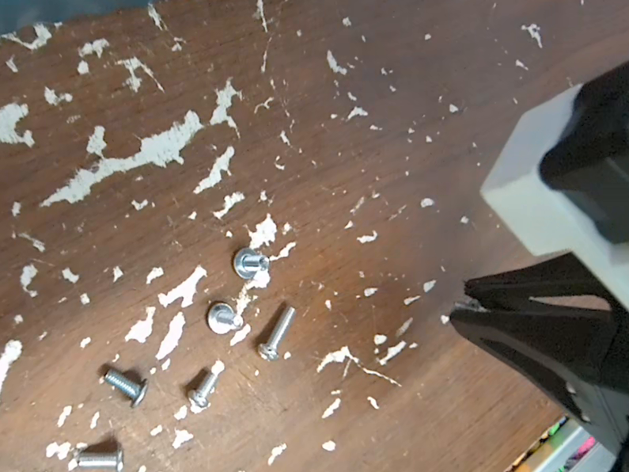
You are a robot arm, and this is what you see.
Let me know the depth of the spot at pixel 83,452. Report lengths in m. Looks like 0.174 m.
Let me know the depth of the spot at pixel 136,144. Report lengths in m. Looks like 0.192 m.
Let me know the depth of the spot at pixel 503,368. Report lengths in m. Looks like 0.312 m.
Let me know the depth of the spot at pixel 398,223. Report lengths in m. Looks like 0.269 m.
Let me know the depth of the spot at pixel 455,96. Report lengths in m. Looks like 0.293 m.
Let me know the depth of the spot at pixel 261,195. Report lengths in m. Looks like 0.224 m.
